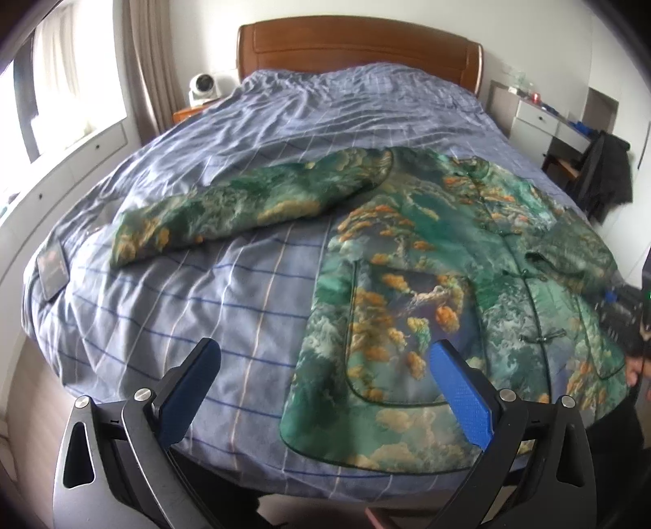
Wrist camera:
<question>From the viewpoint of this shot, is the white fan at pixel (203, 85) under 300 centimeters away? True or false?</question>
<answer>true</answer>
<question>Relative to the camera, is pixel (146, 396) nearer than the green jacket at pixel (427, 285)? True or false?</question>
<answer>true</answer>
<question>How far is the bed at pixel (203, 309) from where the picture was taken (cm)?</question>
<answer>26.2 centimeters, roughly.</answer>
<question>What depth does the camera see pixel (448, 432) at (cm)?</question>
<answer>16.7 centimeters.</answer>
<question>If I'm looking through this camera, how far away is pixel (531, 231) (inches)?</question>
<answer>I'd estimate 13.1 inches.</answer>
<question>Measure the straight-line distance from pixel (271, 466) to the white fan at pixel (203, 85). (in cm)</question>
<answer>My estimate is 235.3 centimeters.</answer>
